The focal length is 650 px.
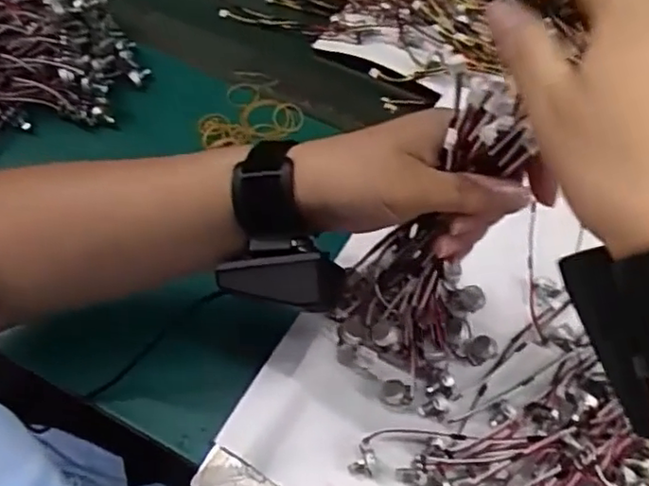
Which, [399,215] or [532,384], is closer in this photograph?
[399,215]

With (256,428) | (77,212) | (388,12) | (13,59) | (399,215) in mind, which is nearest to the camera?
(399,215)

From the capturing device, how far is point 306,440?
435mm

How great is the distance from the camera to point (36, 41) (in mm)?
542

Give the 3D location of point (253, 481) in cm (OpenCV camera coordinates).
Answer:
(-4.5, 15.2, 41.5)

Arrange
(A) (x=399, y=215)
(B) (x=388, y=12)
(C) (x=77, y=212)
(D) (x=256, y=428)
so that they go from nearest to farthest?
(A) (x=399, y=215) < (C) (x=77, y=212) < (D) (x=256, y=428) < (B) (x=388, y=12)

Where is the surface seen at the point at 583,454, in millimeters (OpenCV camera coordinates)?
(163, 133, 410)

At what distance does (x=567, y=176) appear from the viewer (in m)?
0.211

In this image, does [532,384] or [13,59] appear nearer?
[532,384]

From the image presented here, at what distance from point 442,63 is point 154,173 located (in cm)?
31.3

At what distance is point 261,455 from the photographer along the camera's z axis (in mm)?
423

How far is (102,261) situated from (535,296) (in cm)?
31.0

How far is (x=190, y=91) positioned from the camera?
60.3 centimetres

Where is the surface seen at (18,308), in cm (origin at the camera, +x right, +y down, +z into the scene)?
(-18.9, 4.1, 40.4)

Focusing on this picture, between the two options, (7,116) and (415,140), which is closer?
(415,140)

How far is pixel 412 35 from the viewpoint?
60.2 cm

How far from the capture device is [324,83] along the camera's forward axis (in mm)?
610

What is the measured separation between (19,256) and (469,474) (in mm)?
309

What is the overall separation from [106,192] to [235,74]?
0.263 meters

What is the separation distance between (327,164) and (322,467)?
0.210 metres

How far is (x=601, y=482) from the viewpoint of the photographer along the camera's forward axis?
40.8cm

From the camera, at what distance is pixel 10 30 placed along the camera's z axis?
0.542 meters

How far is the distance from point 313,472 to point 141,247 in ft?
0.605
